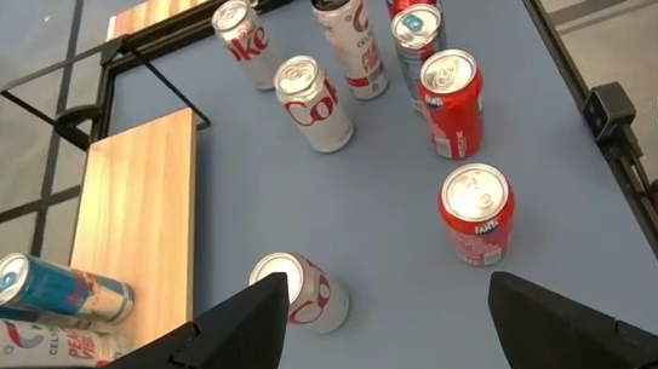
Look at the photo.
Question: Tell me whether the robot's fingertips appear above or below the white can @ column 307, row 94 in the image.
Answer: Below.

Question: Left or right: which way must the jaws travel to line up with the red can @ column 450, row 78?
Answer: Right.

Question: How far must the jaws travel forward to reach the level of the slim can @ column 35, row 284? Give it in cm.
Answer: Around 23.2 cm.

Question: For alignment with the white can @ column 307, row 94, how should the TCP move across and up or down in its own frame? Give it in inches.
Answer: 2.5 in to the left and 1.5 in up.

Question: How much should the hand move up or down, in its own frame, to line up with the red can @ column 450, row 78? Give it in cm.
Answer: 5.7 cm up.

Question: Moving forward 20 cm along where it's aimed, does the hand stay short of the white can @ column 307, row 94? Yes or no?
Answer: Yes.

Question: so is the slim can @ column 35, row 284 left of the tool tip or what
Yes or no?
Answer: Yes.

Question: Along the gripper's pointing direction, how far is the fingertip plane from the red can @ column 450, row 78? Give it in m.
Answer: Around 0.312 m.

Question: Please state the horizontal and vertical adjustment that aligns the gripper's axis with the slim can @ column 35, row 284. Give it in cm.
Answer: 31.6 cm to the left and 13.0 cm down.

